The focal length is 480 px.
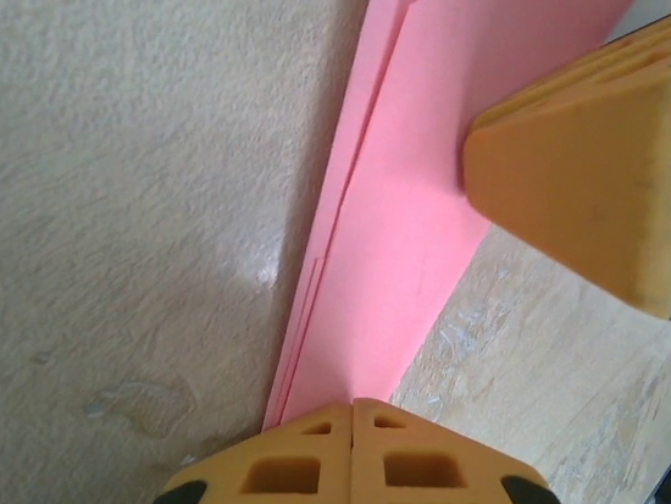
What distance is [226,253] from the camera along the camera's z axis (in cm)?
6.9

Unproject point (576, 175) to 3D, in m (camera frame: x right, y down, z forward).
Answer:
(0.036, -0.011, 0.070)

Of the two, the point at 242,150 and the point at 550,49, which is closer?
the point at 242,150

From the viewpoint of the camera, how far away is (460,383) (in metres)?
0.118

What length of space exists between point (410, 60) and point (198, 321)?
53mm

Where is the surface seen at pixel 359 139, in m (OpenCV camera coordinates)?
(0.004, -0.018, 0.076)

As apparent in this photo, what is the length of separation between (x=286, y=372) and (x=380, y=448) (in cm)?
2.0

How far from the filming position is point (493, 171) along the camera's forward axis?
84 millimetres

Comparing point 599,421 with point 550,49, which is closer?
point 550,49

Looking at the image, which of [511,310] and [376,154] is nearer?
[376,154]

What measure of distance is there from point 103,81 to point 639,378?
0.235 m

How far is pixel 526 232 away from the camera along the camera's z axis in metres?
0.081

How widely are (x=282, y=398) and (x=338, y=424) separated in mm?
11

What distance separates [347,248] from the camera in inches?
3.19

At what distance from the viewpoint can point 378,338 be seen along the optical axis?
9.3 centimetres

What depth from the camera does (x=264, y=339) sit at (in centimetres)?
7.8

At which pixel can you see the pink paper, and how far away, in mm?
(411, 203), 87 mm

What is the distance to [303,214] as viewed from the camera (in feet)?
0.247
